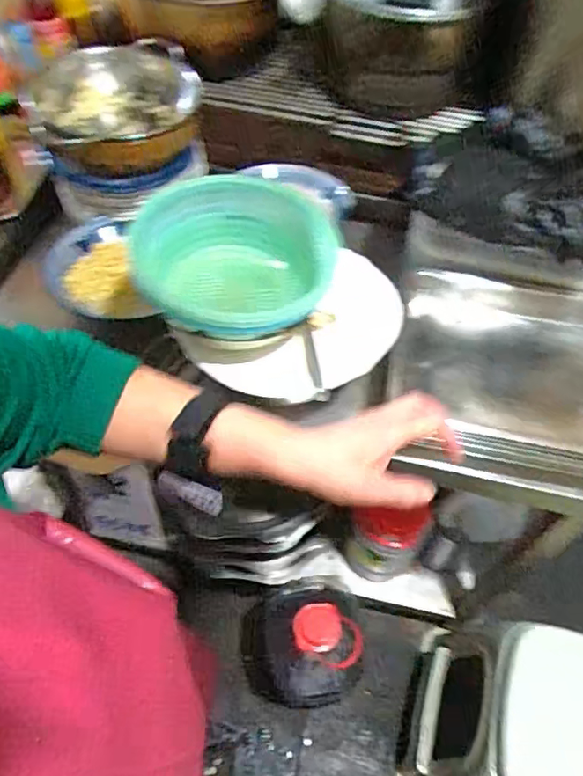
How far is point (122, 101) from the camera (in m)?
0.899
